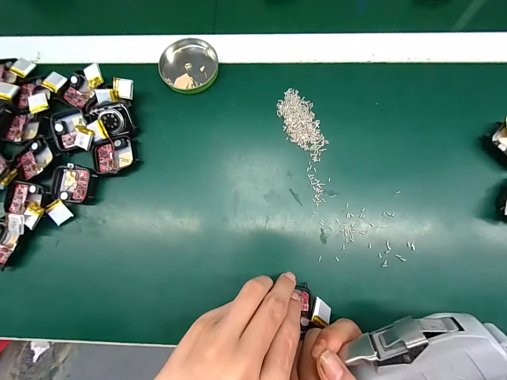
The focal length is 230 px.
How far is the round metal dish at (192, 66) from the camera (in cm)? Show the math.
Edge pixels: (158, 65), (219, 65)
Real size ≈ 7.0 cm
Size in the image = 219 − 158 = 61 px
Depth = focal length × real size ÷ size in the image = 230 × 7.0 ÷ 61 = 26.4 cm
